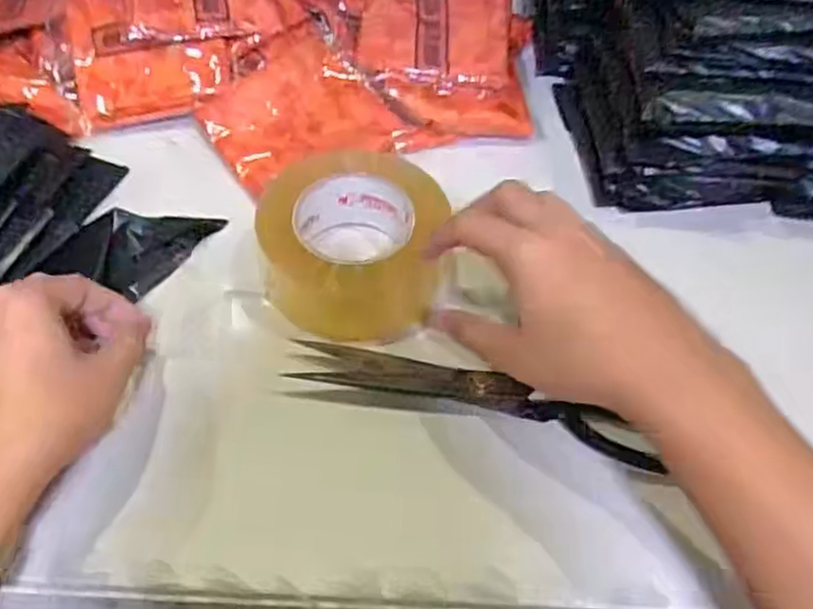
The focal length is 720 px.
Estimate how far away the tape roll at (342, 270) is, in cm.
47.9
